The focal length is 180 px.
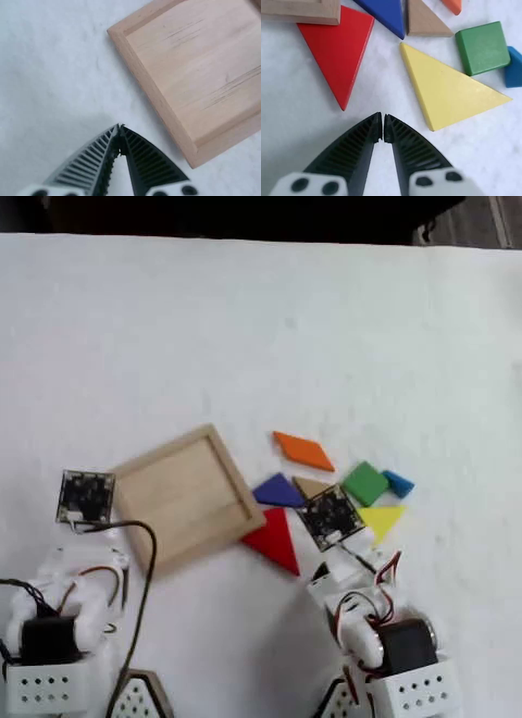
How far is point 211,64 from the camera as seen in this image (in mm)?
142

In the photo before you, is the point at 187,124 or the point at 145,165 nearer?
the point at 145,165

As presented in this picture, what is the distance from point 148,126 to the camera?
0.14 metres

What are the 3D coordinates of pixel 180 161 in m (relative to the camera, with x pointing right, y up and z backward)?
(0.036, -0.046, -0.134)

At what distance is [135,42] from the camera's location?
0.487ft

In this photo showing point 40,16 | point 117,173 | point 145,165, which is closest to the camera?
point 145,165

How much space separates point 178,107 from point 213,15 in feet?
0.26

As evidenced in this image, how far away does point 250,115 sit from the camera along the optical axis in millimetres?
135

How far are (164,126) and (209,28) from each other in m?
0.09

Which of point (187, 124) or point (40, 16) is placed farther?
point (40, 16)

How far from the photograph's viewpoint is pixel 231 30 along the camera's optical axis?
0.14 meters

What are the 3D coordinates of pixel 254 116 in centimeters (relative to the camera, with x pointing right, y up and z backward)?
(9.1, -1.3, -13.4)

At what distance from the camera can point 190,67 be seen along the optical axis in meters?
0.14

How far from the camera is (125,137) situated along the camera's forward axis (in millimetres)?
110

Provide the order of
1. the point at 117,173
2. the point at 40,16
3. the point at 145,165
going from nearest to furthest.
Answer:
the point at 145,165 < the point at 117,173 < the point at 40,16

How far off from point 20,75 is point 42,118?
40 mm

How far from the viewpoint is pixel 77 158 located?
9.3cm

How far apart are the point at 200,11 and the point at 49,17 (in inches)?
4.91

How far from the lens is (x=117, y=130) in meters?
0.12

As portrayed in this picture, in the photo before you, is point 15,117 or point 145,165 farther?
point 15,117

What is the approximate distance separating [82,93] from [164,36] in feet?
0.26

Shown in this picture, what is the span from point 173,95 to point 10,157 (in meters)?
0.13

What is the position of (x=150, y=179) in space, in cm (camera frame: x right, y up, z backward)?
(0.9, -3.7, -8.3)
